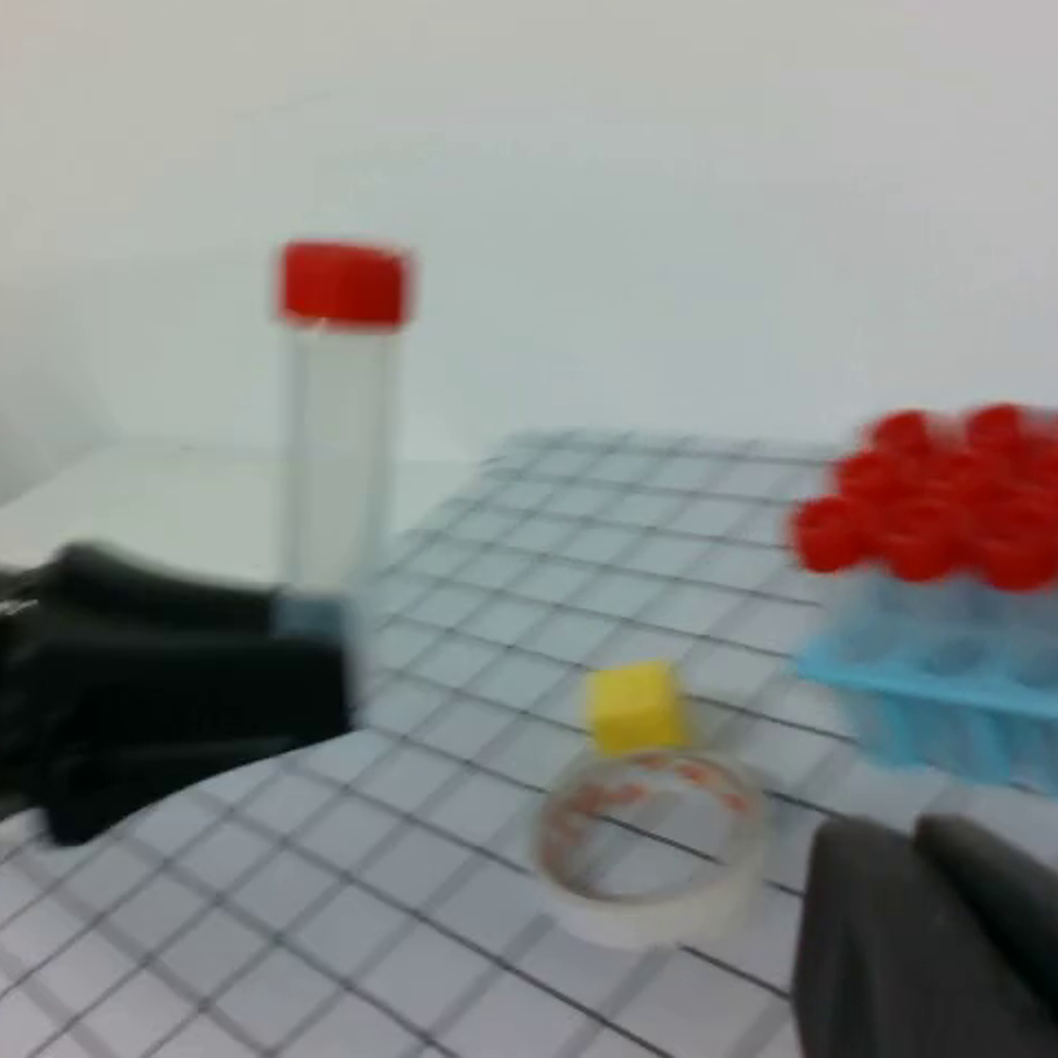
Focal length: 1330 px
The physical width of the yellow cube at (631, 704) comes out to 0.033 m.
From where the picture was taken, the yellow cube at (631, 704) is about 0.503 m away.
